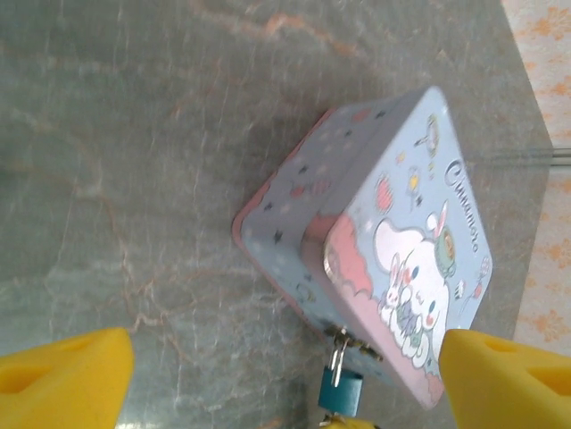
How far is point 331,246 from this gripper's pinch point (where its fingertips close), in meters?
0.062

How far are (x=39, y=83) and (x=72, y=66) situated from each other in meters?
0.015

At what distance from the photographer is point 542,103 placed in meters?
0.599

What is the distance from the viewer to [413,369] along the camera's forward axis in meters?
0.205

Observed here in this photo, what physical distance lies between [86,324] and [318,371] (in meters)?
0.173

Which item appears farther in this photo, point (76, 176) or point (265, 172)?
point (265, 172)

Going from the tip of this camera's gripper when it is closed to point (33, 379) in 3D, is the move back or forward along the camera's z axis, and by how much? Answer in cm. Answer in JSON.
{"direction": "back", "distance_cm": 2.2}

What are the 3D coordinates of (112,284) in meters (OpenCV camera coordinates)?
(-0.078, 0.032, 0.162)

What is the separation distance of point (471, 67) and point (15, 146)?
1.432ft

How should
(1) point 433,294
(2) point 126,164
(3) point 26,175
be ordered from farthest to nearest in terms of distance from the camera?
(1) point 433,294 → (2) point 126,164 → (3) point 26,175

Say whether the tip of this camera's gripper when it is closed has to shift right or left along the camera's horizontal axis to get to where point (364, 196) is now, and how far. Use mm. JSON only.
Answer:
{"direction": "right", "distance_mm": 36}

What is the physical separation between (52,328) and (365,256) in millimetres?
140

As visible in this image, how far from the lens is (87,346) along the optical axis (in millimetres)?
79

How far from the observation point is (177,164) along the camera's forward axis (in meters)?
0.178

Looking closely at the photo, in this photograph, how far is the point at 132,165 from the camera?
0.163m

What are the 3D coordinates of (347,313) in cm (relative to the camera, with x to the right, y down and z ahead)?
(3.2, 4.8, 17.1)

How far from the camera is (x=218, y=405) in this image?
0.683ft

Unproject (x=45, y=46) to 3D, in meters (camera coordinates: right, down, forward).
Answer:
(-0.093, -0.066, 0.137)

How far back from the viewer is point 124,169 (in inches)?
6.35

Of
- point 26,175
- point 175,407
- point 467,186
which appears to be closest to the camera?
point 26,175

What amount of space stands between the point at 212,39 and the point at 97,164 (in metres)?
0.089

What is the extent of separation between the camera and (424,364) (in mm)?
215

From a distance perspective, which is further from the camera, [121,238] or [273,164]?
[273,164]

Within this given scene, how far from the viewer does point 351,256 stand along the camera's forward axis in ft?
0.511

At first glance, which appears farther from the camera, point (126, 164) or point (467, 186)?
point (467, 186)

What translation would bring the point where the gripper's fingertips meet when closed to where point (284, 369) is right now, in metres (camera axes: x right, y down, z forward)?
(0.001, 0.072, 0.148)

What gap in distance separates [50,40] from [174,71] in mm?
52
